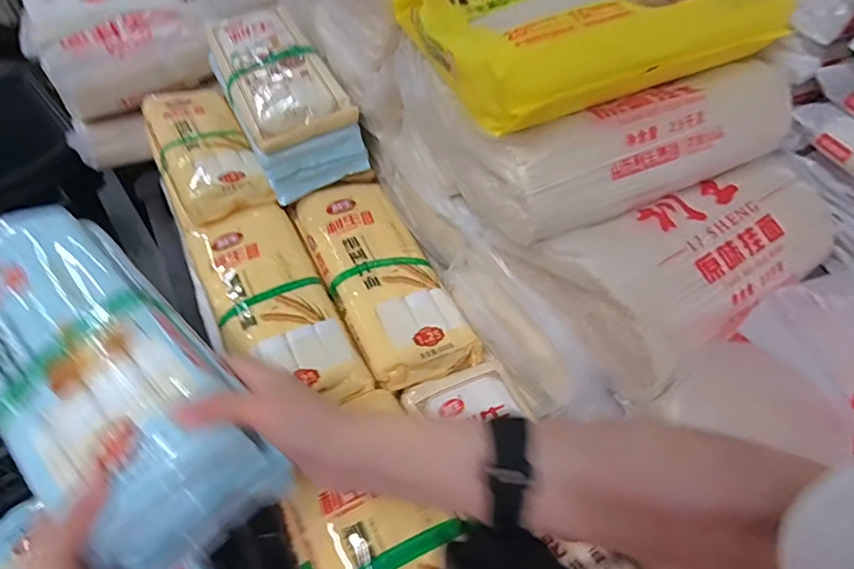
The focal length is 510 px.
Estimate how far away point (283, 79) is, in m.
0.578
